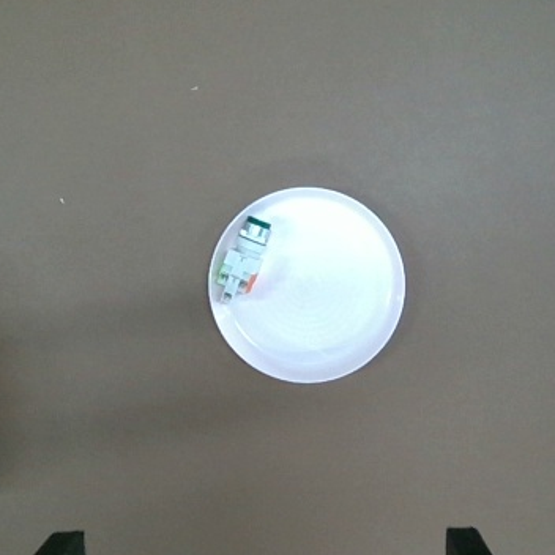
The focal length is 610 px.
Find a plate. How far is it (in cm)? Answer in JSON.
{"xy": [322, 308], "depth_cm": 58.9}
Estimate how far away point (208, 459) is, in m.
0.621
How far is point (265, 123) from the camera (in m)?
0.568
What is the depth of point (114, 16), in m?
0.559
